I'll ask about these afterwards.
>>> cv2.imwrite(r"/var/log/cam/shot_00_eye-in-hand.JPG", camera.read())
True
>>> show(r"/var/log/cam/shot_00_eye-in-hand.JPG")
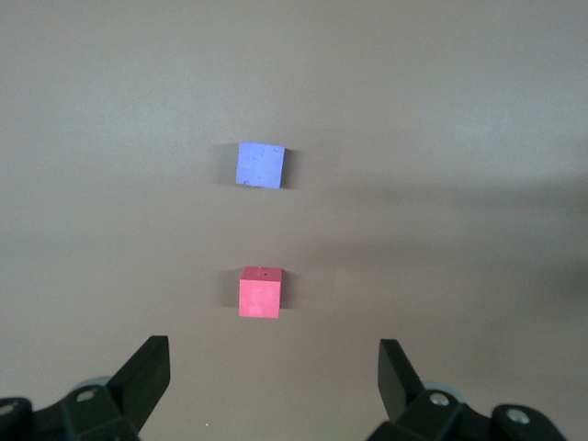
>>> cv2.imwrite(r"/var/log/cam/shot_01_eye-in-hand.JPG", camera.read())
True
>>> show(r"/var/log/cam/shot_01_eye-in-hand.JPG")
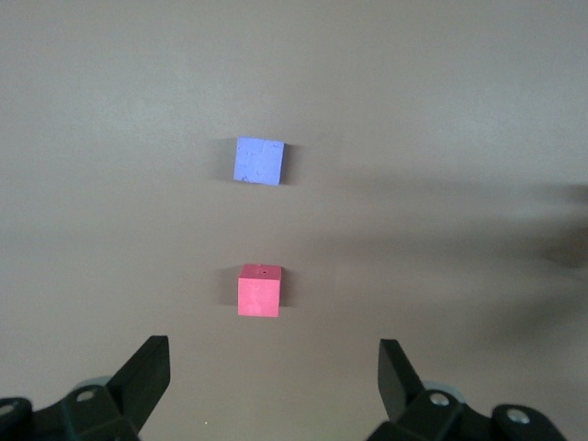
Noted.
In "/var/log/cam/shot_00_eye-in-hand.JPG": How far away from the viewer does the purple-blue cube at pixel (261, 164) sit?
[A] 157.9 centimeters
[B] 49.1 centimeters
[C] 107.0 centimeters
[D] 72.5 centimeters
B
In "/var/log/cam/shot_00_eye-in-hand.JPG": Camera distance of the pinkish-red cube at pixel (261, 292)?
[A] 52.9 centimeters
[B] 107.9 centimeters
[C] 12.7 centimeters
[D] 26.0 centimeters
A
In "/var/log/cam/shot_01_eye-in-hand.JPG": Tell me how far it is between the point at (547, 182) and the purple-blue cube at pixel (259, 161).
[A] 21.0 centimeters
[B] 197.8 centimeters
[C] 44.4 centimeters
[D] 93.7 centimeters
C
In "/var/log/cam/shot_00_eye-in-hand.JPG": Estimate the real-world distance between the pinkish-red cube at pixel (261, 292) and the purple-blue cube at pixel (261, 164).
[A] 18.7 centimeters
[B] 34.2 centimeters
A
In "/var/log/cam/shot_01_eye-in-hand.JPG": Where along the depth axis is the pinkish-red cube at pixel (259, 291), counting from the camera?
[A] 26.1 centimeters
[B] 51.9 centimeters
B
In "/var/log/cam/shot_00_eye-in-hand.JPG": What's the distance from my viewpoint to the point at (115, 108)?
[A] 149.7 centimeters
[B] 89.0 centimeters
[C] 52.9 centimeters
C
